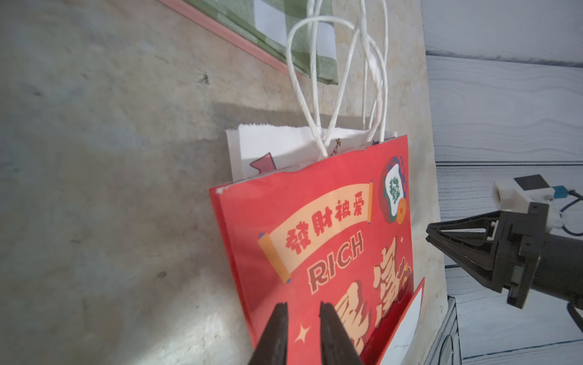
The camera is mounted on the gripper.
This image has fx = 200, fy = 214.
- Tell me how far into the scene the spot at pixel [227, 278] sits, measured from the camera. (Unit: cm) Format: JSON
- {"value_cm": 11.7}
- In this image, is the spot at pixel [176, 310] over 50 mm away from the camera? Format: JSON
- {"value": true}
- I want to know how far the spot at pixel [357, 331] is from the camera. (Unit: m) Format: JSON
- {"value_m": 0.163}
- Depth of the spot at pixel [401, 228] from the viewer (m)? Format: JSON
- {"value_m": 0.217}
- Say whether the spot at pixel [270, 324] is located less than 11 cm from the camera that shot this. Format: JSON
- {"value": true}
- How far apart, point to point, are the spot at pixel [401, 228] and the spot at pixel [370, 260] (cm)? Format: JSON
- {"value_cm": 6.8}
